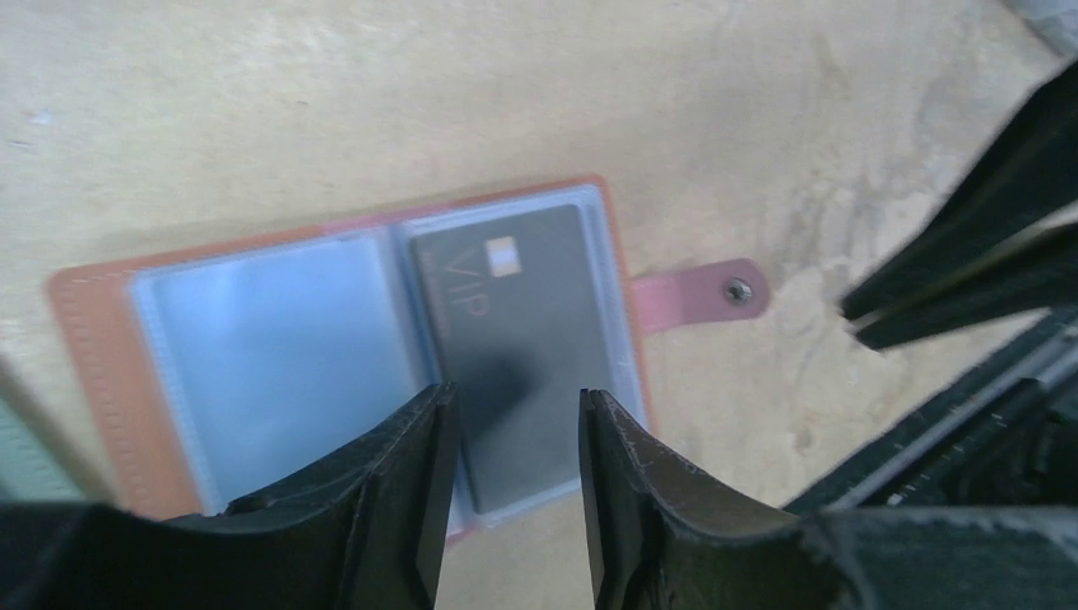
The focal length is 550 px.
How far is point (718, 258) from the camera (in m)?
0.23
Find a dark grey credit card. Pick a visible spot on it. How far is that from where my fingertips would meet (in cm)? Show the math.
Where the fingertips would meet: pixel (517, 399), depth ≈ 14.8 cm
Dark grey credit card: pixel (504, 267), depth ≈ 16.0 cm
Ahead = object depth - fingertip depth = 16.0 - 14.8 = 1.2 cm
Right of the fingertips ≈ -0.5 cm
Down from the fingertips ≈ -3.7 cm
Distance = √(ahead² + right² + down²) = √(1.2² + (-0.5)² + (-3.7)²) = 3.9 cm
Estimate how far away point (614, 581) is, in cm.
9.4
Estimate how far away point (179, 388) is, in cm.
12.2
